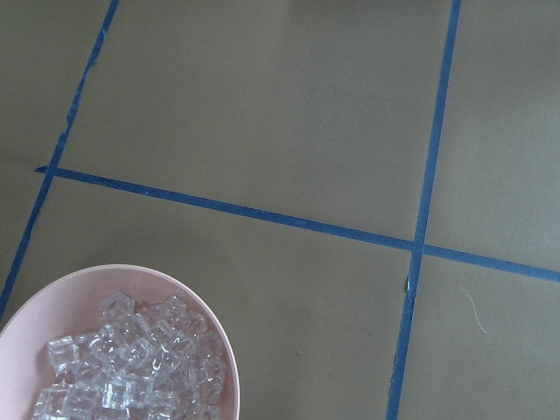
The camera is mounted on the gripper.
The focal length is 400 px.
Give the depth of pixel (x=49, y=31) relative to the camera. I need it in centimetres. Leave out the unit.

48.9

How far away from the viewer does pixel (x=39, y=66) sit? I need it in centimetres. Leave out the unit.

47.8

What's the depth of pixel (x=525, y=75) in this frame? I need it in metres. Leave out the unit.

0.444

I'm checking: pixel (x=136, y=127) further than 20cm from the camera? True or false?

True.

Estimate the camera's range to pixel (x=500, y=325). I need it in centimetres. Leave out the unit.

38.7

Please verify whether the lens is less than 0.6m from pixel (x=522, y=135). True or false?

True.

